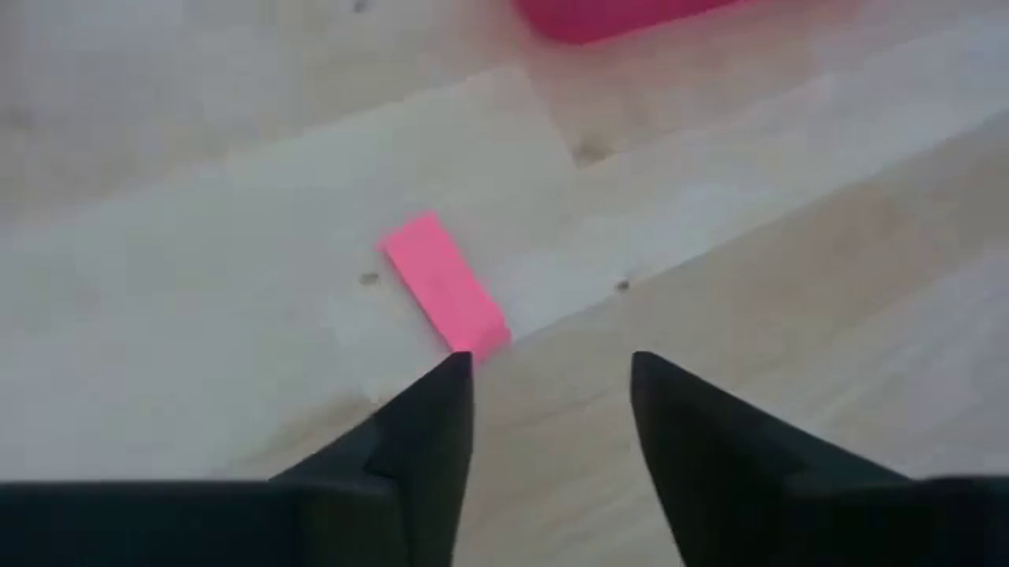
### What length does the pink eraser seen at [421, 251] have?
about 4.9 cm

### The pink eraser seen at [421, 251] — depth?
about 16.2 cm

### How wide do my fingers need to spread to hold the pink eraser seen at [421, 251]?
about 1.9 cm

